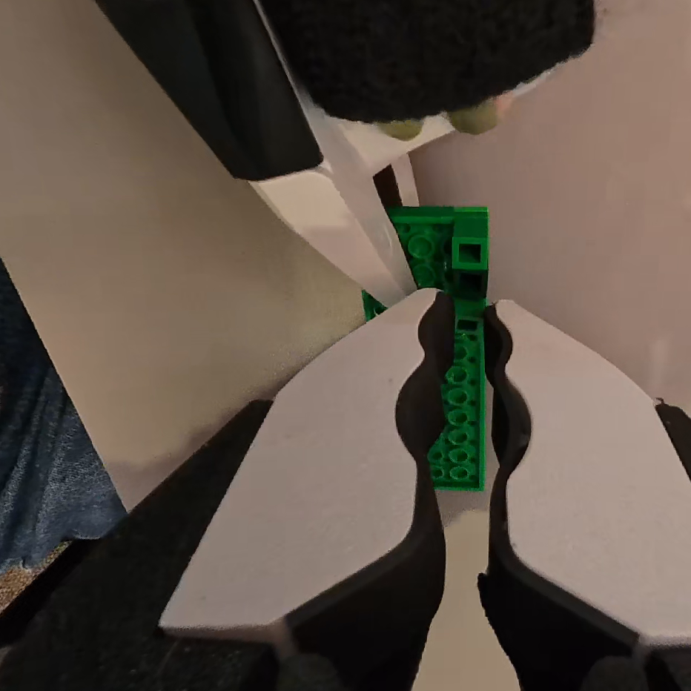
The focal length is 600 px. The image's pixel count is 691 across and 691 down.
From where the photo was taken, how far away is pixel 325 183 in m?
0.11

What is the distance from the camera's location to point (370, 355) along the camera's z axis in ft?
0.35

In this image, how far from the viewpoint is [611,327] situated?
0.17m

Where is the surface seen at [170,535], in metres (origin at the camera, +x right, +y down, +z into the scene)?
(-0.020, 0.023, 0.079)

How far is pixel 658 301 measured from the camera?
0.16 meters

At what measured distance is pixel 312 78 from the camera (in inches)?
3.73

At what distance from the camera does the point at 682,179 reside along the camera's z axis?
0.15m

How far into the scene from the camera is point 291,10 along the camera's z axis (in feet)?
0.29

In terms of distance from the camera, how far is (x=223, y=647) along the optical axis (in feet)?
0.22

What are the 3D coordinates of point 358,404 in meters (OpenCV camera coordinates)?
(0.003, 0.009, 0.096)

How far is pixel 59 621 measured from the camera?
0.233 feet

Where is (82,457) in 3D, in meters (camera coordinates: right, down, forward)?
(-0.112, 0.050, 0.301)
